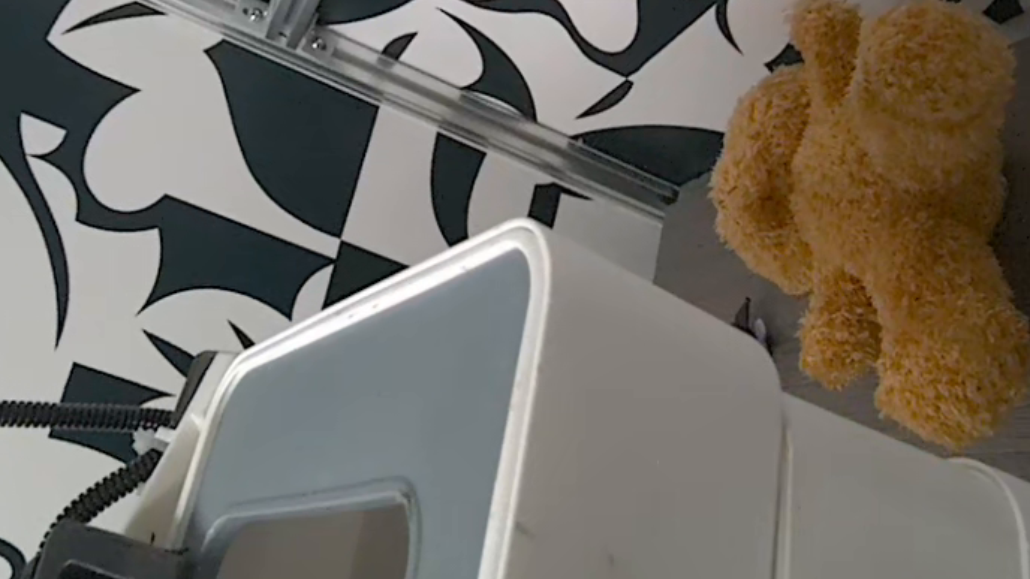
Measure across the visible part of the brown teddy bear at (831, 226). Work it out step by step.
True span ≈ 18.0 cm
Opposite edges: (720, 234), (1001, 215)
Apparent span = √((1001 − 720)² + (234 − 215)²) = 282 px
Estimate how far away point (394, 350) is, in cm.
22.4
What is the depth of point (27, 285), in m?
0.793
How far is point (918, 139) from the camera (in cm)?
48.6
